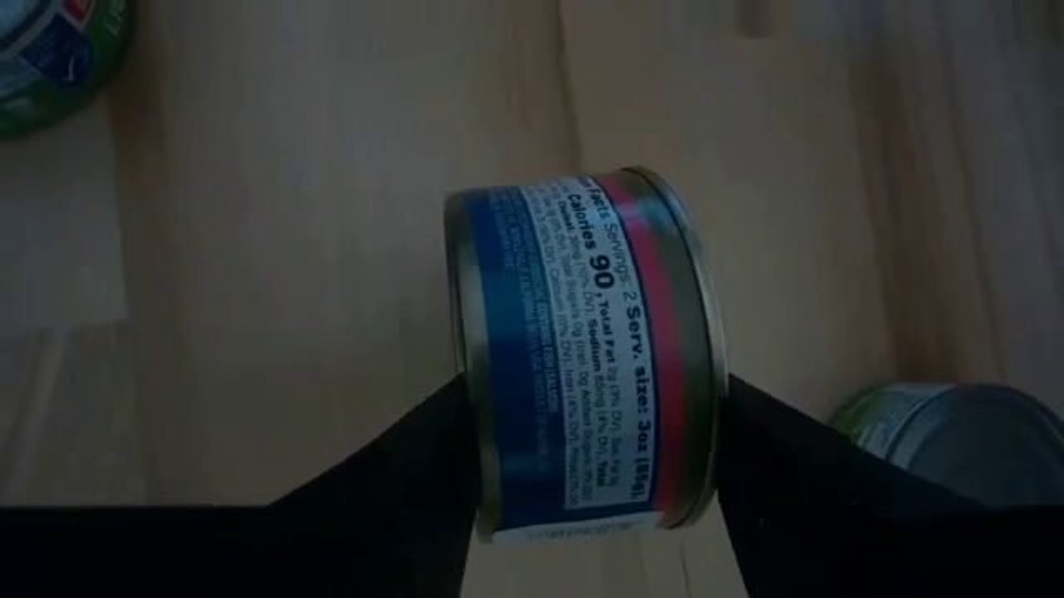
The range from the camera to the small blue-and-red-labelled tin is 8.5 centimeters.
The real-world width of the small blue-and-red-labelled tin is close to 4.3 centimeters.
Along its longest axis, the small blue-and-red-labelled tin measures 6.5 centimeters.
